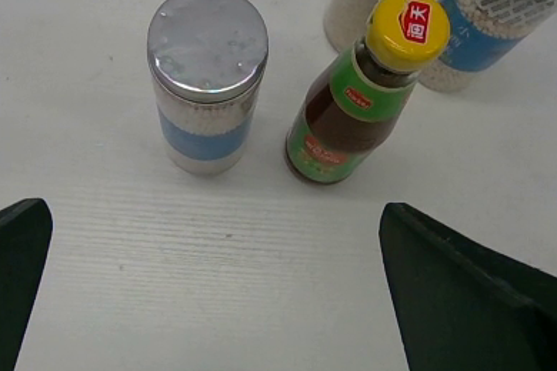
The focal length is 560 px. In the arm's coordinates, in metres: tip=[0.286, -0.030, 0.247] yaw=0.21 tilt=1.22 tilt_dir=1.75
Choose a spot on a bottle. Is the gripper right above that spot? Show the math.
Bottle: at (350, 110)
Where the gripper would land: (198, 291)
Gap right in the image ≈ 0.070 m
Gap up in the image ≈ 0.075 m
Image right, in the arm's axes = (cos(yaw), sin(yaw)) = (cos(0.21), sin(0.21)) = (0.978, 0.208)
Image up, in the arm's axes = (-sin(yaw), cos(yaw)) = (-0.208, 0.978)
Move = gap right · image right + gap up · image up = 0.070 · (0.978, 0.208) + 0.075 · (-0.208, 0.978) = (0.053, 0.088) m
New position = tip + move = (0.286, -0.030) + (0.053, 0.088) = (0.339, 0.058) m
Length of the move = √(0.053² + 0.088²) = 0.103 m
Lined up (within 0.02 m)? 0.103 ≥ 0.02, so no
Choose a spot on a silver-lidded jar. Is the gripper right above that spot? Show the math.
Silver-lidded jar: at (207, 33)
Where the gripper would land: (198, 291)
Gap right in the image ≈ -0.001 m
Gap up in the image ≈ 0.102 m
Image right, in the arm's axes = (cos(yaw), sin(yaw)) = (cos(0.21), sin(0.21)) = (0.978, 0.208)
Image up, in the arm's axes = (-sin(yaw), cos(yaw)) = (-0.208, 0.978)
Move = gap right · image right + gap up · image up = -0.001 · (0.978, 0.208) + 0.102 · (-0.208, 0.978) = (-0.022, 0.100) m
New position = tip + move = (0.286, -0.030) + (-0.022, 0.100) = (0.264, 0.070) m
Length of the move = √((-0.022)² + 0.100²) = 0.102 m
Lined up (within 0.02 m)? 0.102 ≥ 0.02, so no
